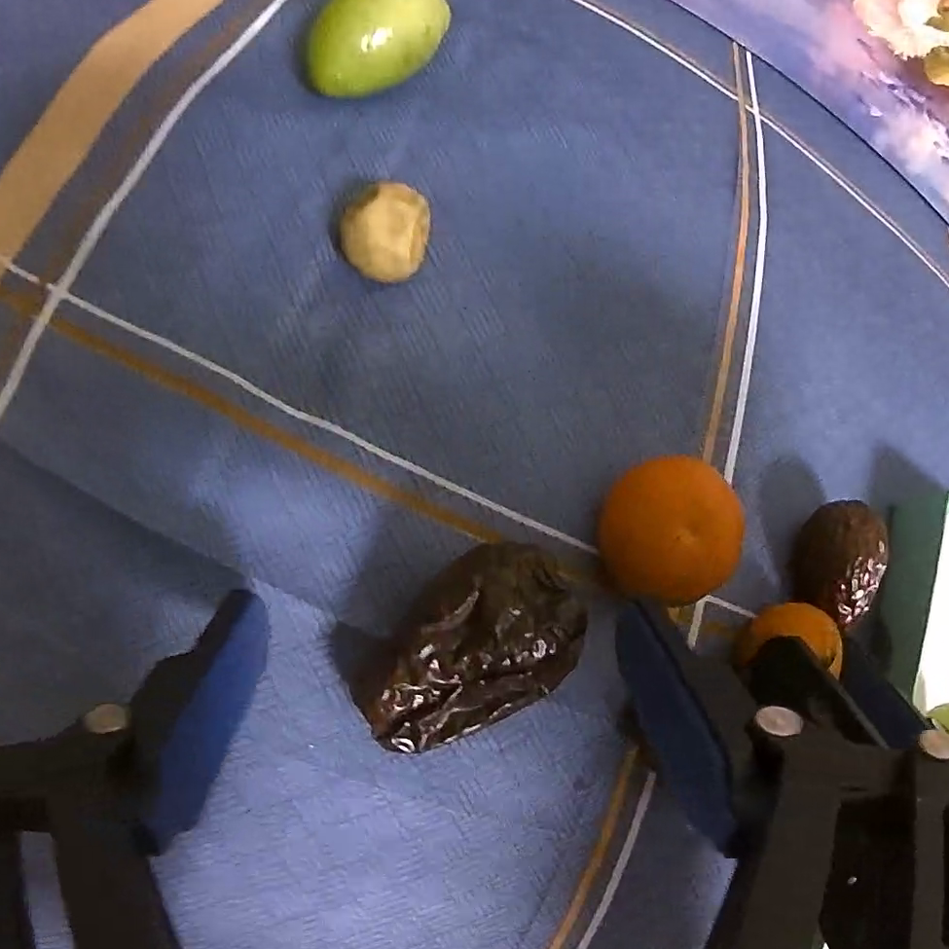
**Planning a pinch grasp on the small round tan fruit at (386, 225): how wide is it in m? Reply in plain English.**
The span of the small round tan fruit at (386, 225) from edge to edge is 0.022 metres.

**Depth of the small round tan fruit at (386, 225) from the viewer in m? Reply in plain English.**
Looking through the camera, the small round tan fruit at (386, 225) is about 0.139 metres away.

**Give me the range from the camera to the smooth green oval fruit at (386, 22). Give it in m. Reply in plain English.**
In this image, the depth of the smooth green oval fruit at (386, 22) is roughly 0.144 metres.

